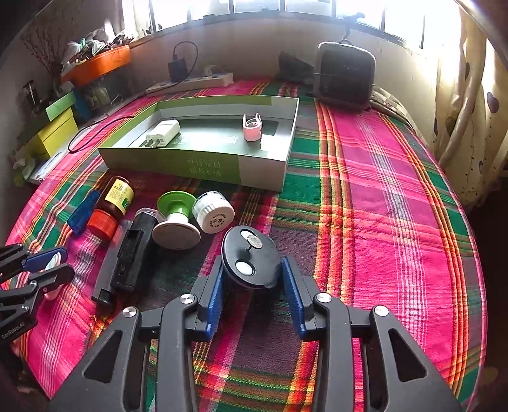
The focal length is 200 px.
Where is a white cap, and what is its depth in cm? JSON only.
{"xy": [214, 213], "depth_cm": 13.2}
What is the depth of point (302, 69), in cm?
39.3
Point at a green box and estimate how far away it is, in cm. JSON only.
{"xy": [262, 163], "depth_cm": 15.1}
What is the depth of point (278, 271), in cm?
11.4
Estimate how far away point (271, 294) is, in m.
0.116
